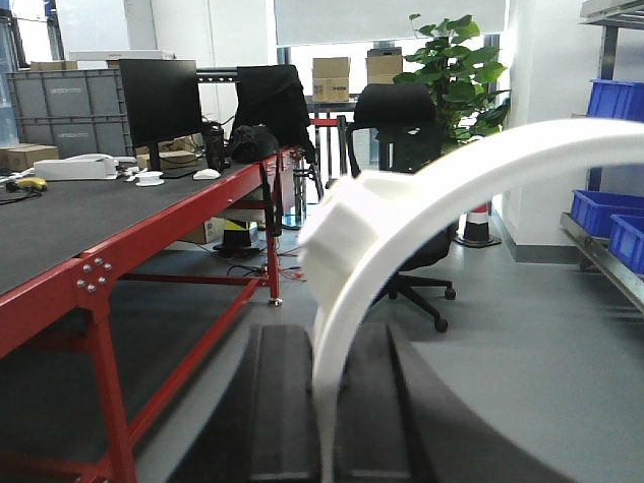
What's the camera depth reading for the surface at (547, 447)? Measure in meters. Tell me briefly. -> Somewhere near 1.6 metres.
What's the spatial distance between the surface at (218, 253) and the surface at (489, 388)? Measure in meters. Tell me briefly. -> Best guess: 1.9 metres.
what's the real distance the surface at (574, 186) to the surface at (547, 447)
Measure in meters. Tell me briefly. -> 1.6 metres or so.
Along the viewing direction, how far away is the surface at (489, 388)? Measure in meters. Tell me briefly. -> That's 1.8 metres.
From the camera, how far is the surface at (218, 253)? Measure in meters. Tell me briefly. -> Roughly 3.2 metres.
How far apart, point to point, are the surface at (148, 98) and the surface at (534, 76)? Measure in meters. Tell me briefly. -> It comes to 1.9 metres.
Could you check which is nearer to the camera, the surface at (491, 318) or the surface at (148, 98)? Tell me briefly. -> The surface at (148, 98) is closest.
